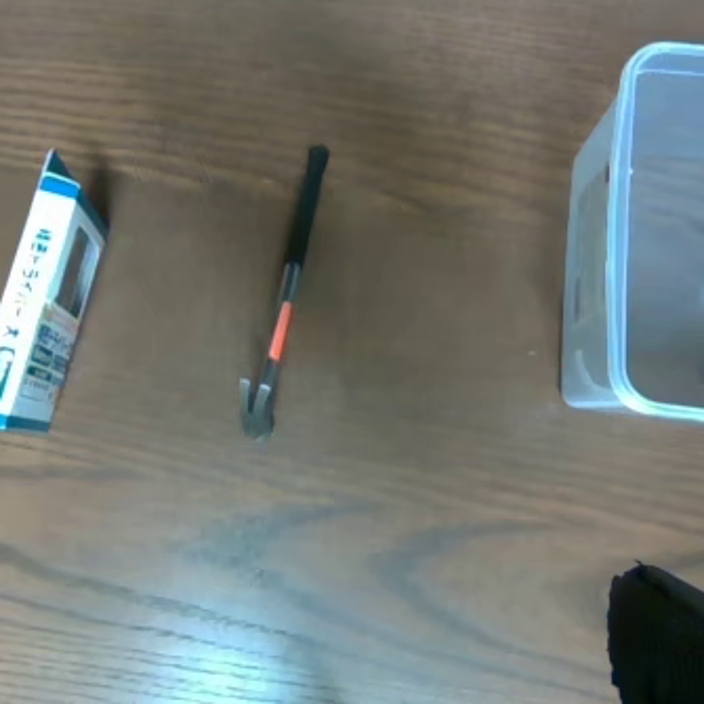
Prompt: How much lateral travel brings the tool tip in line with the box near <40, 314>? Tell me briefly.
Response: I'd say 118 millimeters to the left.

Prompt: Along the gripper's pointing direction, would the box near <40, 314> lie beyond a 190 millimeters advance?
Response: yes

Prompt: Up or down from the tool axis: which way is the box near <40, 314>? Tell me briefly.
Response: It's down.

